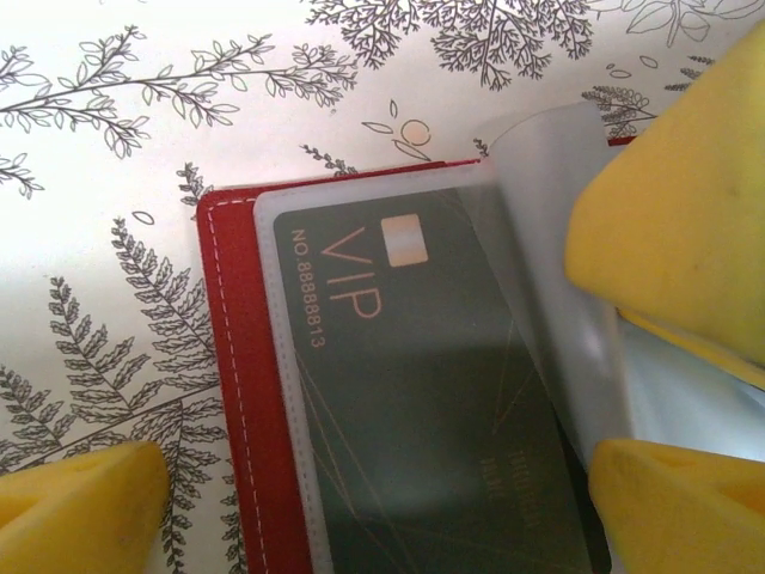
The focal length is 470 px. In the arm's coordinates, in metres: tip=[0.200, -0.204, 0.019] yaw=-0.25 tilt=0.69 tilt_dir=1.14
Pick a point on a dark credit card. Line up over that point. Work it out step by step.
Dark credit card: at (407, 395)
Going straight down, the gripper lands at: (395, 458)
Offset right in the picture ≈ 0.002 m
Offset up in the picture ≈ 0.012 m
Picture right, in the arm's axes = (cos(yaw), sin(yaw)) = (cos(-0.25), sin(-0.25)) = (0.969, -0.247)
Picture up, in the arm's axes = (-sin(yaw), cos(yaw)) = (0.247, 0.969)
Move = offset right * picture right + offset up * picture up = 0.002 * (0.969, -0.247) + 0.012 * (0.247, 0.969) = (0.005, 0.011) m
Target = tip + move = (0.200, -0.204) + (0.005, 0.011) = (0.205, -0.193) m
Distance to move = sqrt(0.005^2 + 0.011^2) = 0.012 m
Lined up already (within 0.02 m)? 0.012 < 0.02, so yes
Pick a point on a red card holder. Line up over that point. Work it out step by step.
Red card holder: at (233, 395)
Going straight down, the gripper lands at: (395, 458)
Offset right in the picture ≈ -0.033 m
Offset up in the picture ≈ 0.012 m
Picture right, in the arm's axes = (cos(yaw), sin(yaw)) = (cos(-0.25), sin(-0.25)) = (0.969, -0.247)
Picture up, in the arm's axes = (-sin(yaw), cos(yaw)) = (0.247, 0.969)
Move = offset right * picture right + offset up * picture up = -0.033 * (0.969, -0.247) + 0.012 * (0.247, 0.969) = (-0.029, 0.020) m
Target = tip + move = (0.200, -0.204) + (-0.029, 0.020) = (0.171, -0.184) m
Distance to move = sqrt((-0.029)^2 + 0.020^2) = 0.035 m
Lined up already (within 0.02 m)? 0.035 >= 0.02, so no
